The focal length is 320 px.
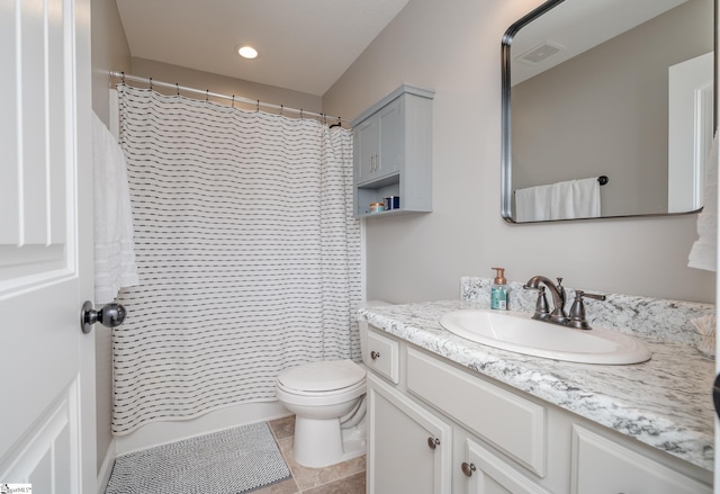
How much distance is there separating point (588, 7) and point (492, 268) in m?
0.91

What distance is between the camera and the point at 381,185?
204 centimetres

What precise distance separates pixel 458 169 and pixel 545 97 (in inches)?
17.3

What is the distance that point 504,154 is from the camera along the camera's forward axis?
50.3 inches

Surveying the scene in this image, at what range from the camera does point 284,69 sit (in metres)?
2.58

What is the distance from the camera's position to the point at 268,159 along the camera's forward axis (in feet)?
6.74

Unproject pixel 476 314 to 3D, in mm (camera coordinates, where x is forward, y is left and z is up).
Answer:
(1133, -408, -237)

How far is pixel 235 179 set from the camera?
198 centimetres

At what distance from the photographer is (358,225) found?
232 centimetres

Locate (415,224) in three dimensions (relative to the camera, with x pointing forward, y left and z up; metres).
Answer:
(1.81, -0.31, 0.13)

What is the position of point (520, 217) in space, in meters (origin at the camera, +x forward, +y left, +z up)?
(1.23, -0.61, 0.11)

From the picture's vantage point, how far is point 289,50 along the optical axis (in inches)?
91.6

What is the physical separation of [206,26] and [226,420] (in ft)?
8.20

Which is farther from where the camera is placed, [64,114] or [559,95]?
[559,95]

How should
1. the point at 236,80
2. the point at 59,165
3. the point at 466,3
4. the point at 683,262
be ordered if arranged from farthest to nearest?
the point at 236,80 → the point at 466,3 → the point at 683,262 → the point at 59,165

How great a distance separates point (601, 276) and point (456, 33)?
1.25 metres

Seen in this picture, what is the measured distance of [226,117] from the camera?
6.40ft

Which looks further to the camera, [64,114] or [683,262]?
[683,262]

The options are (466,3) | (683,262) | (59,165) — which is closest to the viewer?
(59,165)

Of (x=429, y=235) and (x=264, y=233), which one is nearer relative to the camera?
(x=429, y=235)

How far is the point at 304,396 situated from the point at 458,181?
126 cm

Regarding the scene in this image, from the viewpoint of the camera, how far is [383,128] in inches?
70.0

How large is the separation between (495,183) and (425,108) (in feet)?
1.92
